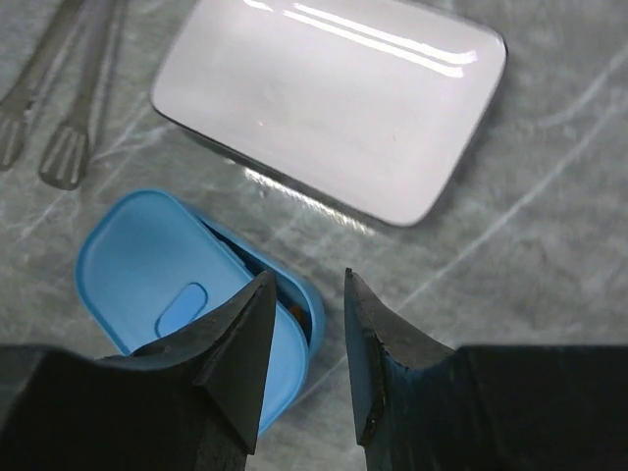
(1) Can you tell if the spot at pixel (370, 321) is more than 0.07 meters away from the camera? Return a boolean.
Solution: true
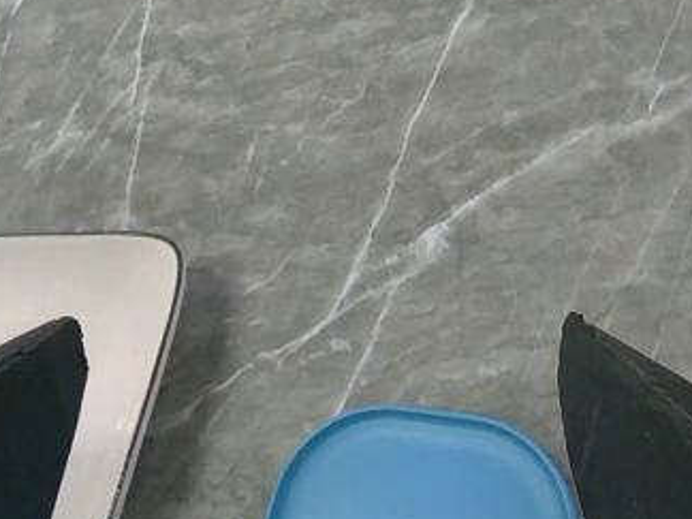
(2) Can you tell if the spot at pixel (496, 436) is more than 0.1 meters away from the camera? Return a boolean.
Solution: true
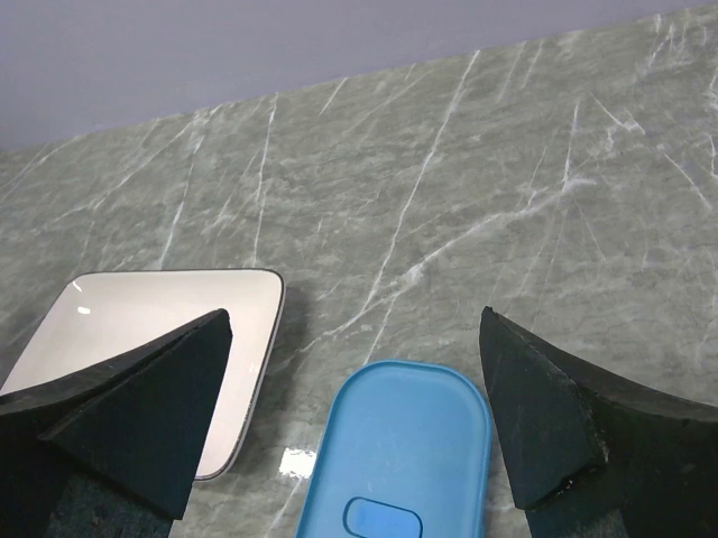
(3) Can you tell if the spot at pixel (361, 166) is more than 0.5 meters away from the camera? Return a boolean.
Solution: false
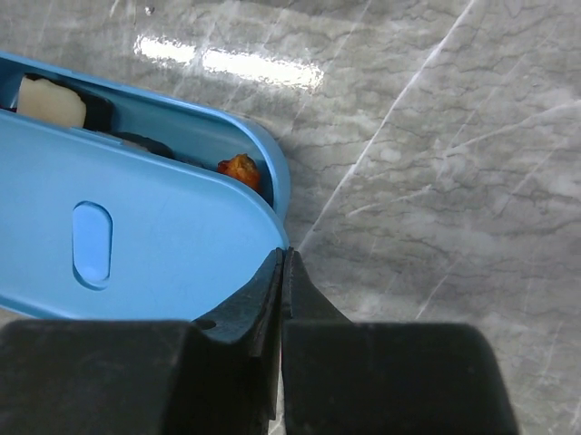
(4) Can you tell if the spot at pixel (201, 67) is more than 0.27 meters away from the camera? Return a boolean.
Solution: false
